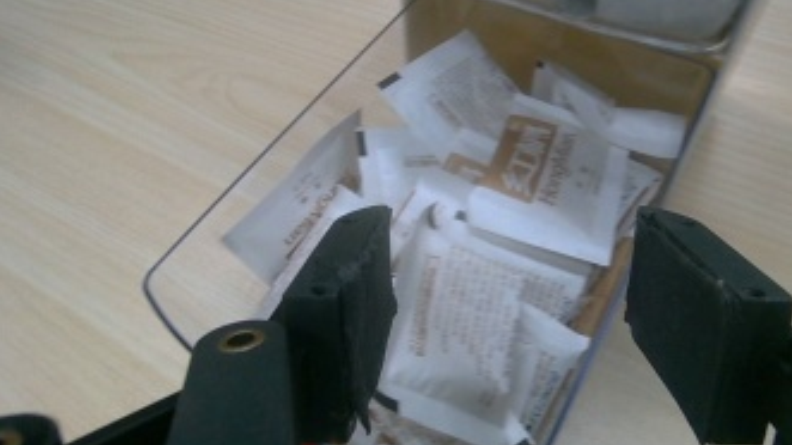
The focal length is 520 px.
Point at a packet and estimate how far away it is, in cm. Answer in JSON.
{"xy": [271, 228], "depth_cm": 18.1}
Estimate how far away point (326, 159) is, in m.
0.191
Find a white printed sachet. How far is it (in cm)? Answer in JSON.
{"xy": [451, 92], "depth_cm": 20.6}
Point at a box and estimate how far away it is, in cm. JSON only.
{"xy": [204, 290], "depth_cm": 21.7}
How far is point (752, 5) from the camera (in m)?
0.140
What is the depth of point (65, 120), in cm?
28.5
